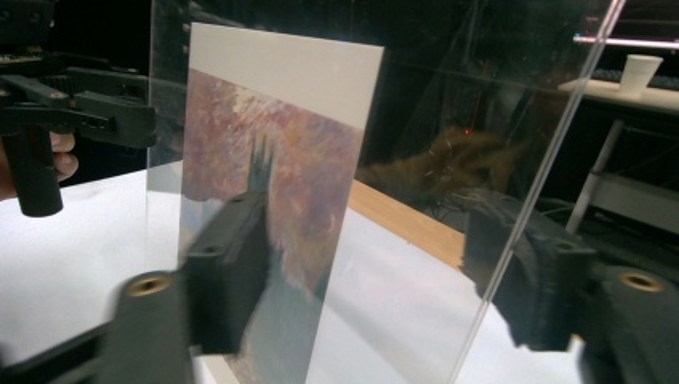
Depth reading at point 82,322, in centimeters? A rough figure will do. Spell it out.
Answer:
thirty centimetres
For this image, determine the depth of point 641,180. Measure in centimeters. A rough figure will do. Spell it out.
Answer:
one hundred forty-eight centimetres
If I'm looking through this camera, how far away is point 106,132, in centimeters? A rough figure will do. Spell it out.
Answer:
nineteen centimetres
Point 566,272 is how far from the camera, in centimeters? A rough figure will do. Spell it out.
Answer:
six centimetres
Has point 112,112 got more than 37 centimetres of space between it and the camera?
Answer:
no
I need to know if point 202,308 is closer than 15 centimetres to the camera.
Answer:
yes
